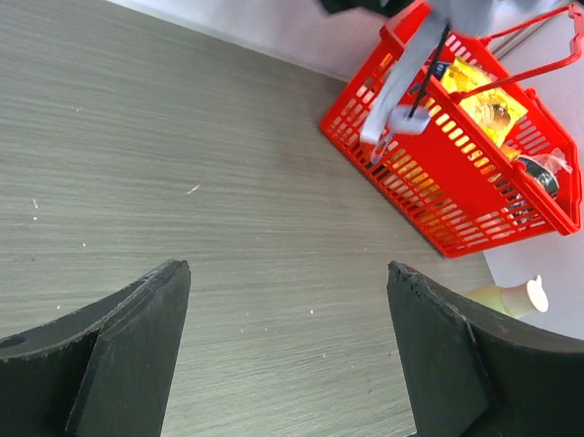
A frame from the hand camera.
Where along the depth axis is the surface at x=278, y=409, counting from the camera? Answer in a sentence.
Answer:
In this image, the depth of the surface at x=278, y=409 is roughly 18.3 inches.
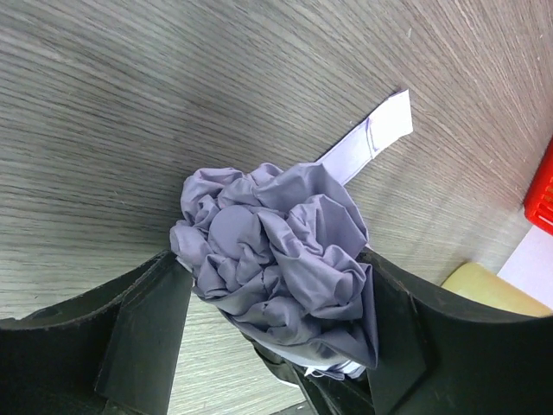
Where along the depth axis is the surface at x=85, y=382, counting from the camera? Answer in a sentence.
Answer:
In this image, the depth of the surface at x=85, y=382 is roughly 2.6 inches.
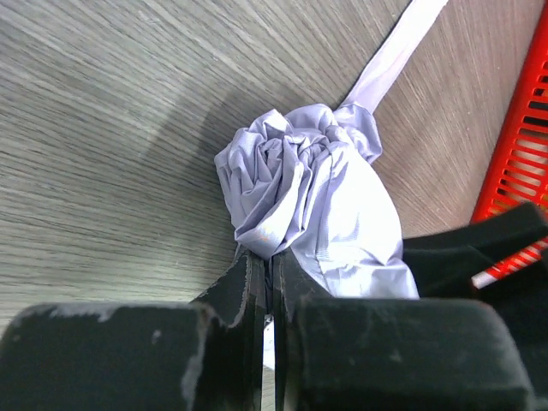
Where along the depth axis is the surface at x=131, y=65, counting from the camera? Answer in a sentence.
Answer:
In this image, the depth of the surface at x=131, y=65 is roughly 4.2 inches.
